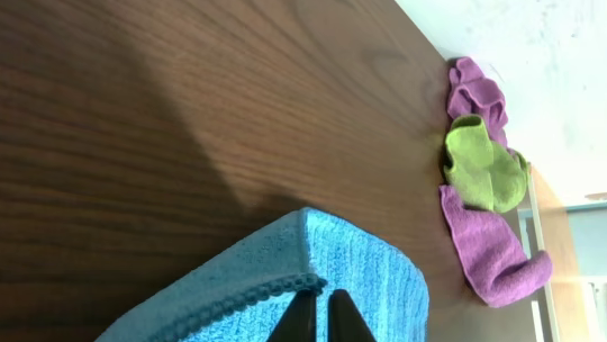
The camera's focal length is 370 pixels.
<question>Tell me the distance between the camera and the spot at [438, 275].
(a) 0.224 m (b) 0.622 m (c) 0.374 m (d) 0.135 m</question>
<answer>c</answer>
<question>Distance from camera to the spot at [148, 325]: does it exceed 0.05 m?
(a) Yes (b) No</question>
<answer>a</answer>
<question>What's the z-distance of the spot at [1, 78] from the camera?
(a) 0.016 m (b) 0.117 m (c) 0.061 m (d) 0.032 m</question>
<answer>b</answer>
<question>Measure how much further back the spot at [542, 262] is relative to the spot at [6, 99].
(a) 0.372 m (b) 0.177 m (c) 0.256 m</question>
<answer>a</answer>
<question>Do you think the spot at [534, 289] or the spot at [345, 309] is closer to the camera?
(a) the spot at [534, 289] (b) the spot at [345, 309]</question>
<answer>b</answer>
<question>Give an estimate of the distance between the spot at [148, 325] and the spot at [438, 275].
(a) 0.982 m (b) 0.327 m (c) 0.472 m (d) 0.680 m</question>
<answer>b</answer>
